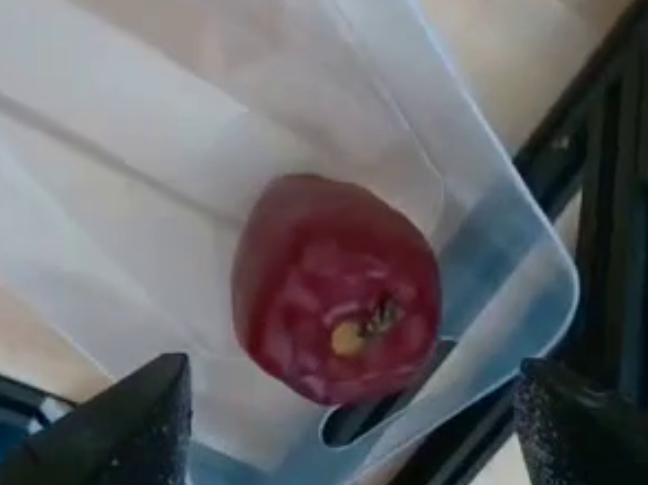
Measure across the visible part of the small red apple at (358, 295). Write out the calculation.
Actual size ≈ 6.3 cm
Opposite edges: (231, 278), (440, 307)
Apparent size = √((440 − 231)² + (307 − 278)²) = 211 px
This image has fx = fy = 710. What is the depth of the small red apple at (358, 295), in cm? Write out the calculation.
Distance = focal length × actual size ÷ apparent size = 710 × 6.3 ÷ 211 = 21.2 cm
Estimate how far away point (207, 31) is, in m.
0.235
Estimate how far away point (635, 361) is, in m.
0.201
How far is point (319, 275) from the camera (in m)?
0.191
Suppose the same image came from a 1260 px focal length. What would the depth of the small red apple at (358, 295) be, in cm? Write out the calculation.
Distance = focal length × actual size ÷ apparent size = 1260 × 6.3 ÷ 211 = 37.6 cm
